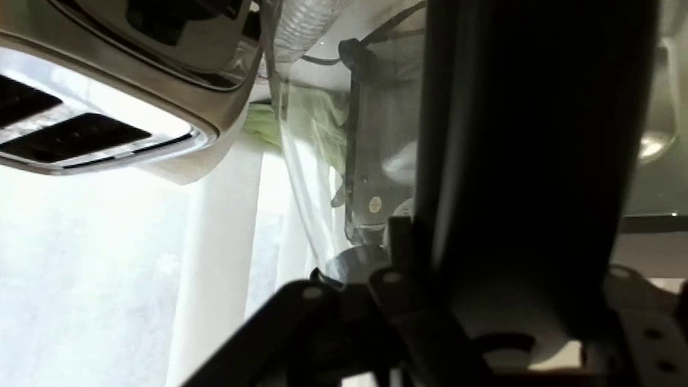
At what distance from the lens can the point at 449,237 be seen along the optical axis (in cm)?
11.3

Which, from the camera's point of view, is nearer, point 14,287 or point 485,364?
point 485,364

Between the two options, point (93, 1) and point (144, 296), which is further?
point (144, 296)

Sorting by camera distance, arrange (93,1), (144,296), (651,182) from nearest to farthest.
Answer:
(93,1), (651,182), (144,296)

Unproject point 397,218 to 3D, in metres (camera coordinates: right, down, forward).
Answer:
(0.016, 0.007, 0.161)

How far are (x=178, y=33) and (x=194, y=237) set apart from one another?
19.29 inches

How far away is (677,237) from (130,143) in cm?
34.1

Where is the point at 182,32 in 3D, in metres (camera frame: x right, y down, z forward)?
(-0.078, -0.078, 0.262)

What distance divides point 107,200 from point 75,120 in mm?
377

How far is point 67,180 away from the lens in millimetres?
634

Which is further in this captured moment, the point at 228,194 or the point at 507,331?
the point at 228,194

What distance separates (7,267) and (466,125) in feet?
2.055

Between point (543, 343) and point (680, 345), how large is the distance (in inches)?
1.53

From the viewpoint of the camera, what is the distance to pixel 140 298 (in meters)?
0.674

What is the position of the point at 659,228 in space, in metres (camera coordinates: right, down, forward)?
(0.195, 0.022, 0.317)

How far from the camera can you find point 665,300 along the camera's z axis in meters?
0.116

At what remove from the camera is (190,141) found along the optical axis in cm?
30.2

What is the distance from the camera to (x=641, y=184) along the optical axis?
326 mm

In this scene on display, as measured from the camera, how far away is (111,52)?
23.7 centimetres

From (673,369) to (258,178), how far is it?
28.23 inches

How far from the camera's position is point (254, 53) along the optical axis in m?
0.291

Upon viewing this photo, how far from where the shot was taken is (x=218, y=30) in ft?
0.905

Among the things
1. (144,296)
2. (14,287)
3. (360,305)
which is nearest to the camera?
(360,305)
